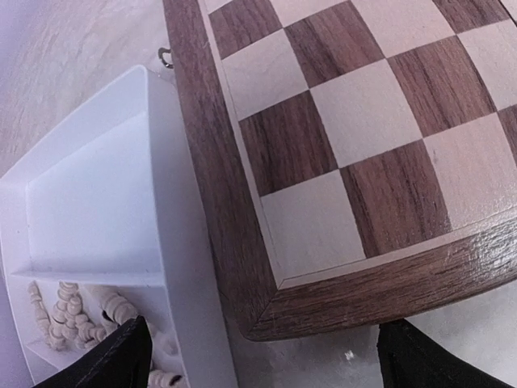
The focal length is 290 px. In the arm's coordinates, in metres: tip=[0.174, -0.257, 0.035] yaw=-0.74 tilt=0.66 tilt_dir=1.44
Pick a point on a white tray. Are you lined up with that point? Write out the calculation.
White tray: at (101, 208)
Spot straight below the gripper: (265, 333)
Error right in the picture ≈ -0.136 m
Error up in the picture ≈ 0.049 m
Picture right, in the arm's axes = (cos(yaw), sin(yaw)) = (cos(-0.74), sin(-0.74)) = (0.738, -0.674)
Picture up, in the arm's axes = (-sin(yaw), cos(yaw)) = (0.674, 0.738)
Move = error right · picture right + error up · picture up = -0.136 · (0.738, -0.674) + 0.049 · (0.674, 0.738) = (-0.067, 0.128) m
Goal = tip + move = (0.174, -0.257) + (-0.067, 0.128) = (0.107, -0.129) m
Distance to move = √((-0.067)² + 0.128²) = 0.144 m
Lined up (within 0.02 m)? 0.144 ≥ 0.02, so no
